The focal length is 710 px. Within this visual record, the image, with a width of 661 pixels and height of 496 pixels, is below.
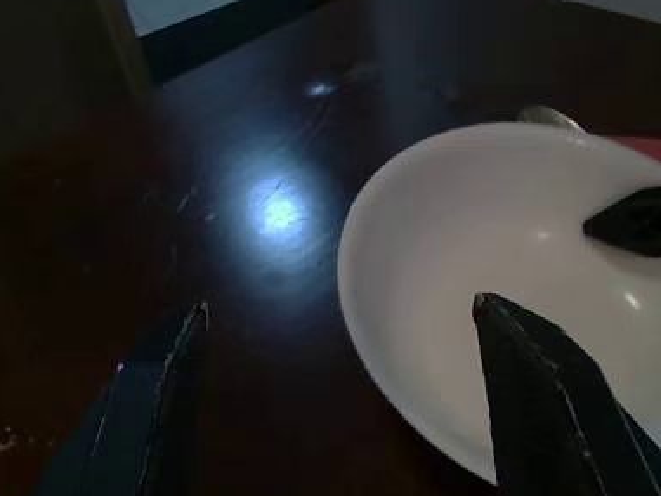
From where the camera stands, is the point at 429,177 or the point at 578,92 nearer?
the point at 429,177

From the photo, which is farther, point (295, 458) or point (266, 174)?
point (266, 174)

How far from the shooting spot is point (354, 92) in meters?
0.491

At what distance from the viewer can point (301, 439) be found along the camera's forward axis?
0.291 meters

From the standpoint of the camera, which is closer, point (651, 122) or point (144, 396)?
point (144, 396)

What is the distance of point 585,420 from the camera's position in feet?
0.262

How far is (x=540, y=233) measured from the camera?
0.332 m

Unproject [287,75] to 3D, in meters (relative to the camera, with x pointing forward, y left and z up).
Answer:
(0.522, 0.032, 0.127)

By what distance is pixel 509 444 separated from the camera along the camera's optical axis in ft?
0.316

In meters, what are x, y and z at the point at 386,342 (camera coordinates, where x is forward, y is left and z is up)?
(0.288, -0.022, -0.038)

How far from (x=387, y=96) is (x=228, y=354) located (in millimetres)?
231

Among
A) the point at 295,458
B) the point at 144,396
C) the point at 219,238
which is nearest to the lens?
the point at 144,396

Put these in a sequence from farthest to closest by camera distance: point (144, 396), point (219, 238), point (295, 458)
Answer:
1. point (219, 238)
2. point (295, 458)
3. point (144, 396)

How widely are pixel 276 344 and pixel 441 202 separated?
0.099 m

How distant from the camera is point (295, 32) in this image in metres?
0.574

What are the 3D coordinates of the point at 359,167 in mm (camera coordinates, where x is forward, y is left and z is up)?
(428, -17, 48)

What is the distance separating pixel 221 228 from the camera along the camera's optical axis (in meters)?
0.401

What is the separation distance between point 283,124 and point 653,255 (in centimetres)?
25.0

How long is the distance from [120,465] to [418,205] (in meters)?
0.260

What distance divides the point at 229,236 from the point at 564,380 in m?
0.321

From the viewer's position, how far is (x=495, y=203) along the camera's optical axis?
0.334 m

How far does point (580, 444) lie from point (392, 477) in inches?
8.26

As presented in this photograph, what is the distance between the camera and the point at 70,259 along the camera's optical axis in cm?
40.1
